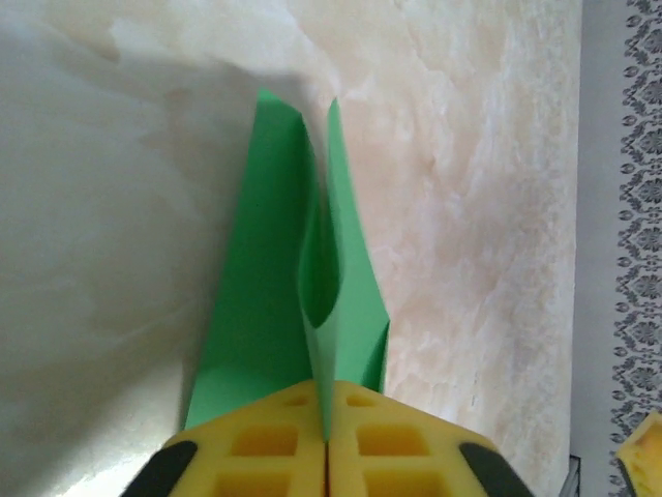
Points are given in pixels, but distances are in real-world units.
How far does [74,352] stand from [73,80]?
0.06 metres

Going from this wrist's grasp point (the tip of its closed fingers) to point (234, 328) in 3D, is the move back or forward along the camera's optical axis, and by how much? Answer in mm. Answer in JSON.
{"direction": "forward", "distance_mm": 20}

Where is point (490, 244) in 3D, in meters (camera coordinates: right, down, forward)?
(0.111, -0.005, 0.271)

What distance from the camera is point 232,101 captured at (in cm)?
11.3

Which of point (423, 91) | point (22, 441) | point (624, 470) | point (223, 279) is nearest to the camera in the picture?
point (22, 441)

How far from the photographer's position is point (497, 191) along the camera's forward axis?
275 mm

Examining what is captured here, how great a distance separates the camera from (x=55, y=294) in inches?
3.24

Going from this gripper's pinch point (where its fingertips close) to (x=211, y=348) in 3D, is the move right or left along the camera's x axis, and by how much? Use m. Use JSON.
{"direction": "left", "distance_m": 0.031}

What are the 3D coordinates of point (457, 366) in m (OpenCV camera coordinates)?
(0.078, 0.066, 0.236)

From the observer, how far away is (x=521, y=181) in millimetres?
318

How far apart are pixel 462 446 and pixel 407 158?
0.14 m

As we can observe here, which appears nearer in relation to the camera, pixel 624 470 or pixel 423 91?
pixel 423 91

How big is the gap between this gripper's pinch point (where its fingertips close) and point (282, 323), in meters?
0.04

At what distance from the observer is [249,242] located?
0.12m

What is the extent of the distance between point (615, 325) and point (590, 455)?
0.614 feet

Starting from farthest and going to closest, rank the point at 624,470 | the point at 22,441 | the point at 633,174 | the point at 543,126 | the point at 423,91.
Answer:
1. the point at 633,174
2. the point at 543,126
3. the point at 624,470
4. the point at 423,91
5. the point at 22,441

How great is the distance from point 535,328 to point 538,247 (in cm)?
7.3

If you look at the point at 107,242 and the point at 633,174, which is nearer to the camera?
the point at 107,242

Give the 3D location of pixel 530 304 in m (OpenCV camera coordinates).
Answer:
(0.178, 0.046, 0.350)

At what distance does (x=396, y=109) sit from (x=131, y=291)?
13.3cm

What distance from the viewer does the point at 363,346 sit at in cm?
15.9

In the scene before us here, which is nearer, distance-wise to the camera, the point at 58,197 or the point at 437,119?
the point at 58,197

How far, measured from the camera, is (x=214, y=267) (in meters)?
0.11

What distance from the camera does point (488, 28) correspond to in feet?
0.83

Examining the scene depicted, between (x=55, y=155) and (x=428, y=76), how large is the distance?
0.17m

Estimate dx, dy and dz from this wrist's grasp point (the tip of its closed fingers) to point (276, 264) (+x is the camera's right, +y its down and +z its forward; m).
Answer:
(-0.015, -0.030, 0.030)

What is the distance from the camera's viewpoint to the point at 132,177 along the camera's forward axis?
0.306 feet
